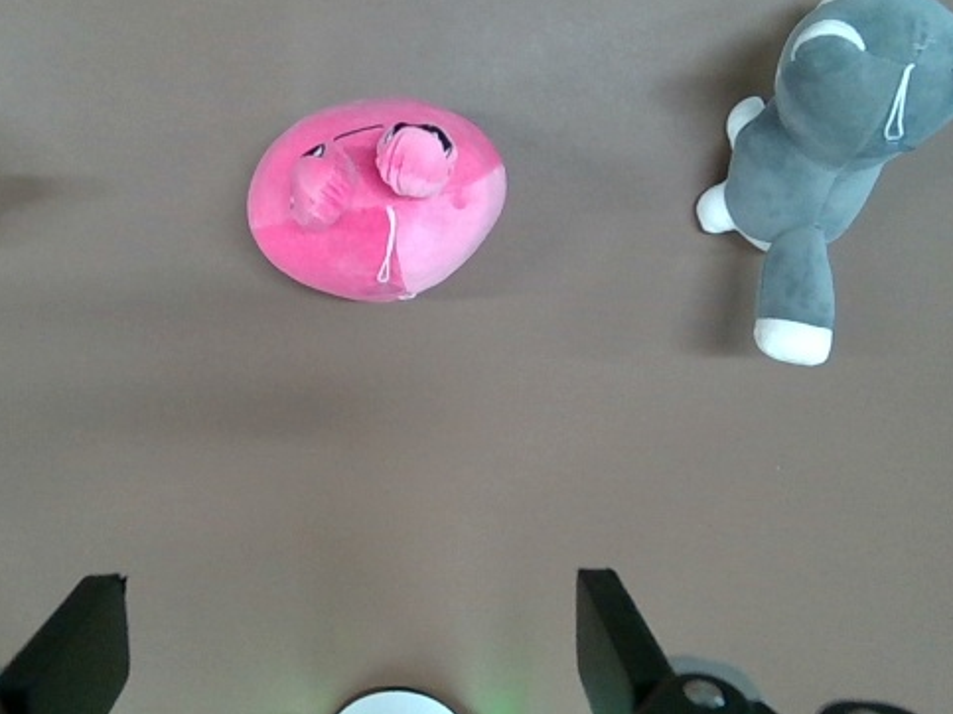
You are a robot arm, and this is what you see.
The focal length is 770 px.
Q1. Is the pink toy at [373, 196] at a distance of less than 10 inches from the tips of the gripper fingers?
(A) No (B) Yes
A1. A

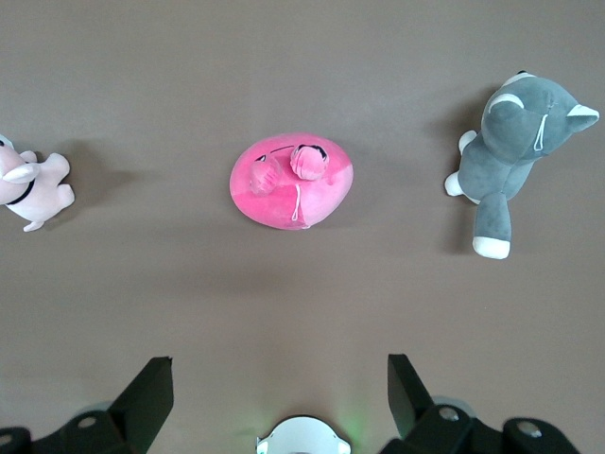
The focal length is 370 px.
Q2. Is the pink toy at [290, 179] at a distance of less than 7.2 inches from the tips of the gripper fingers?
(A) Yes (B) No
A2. B

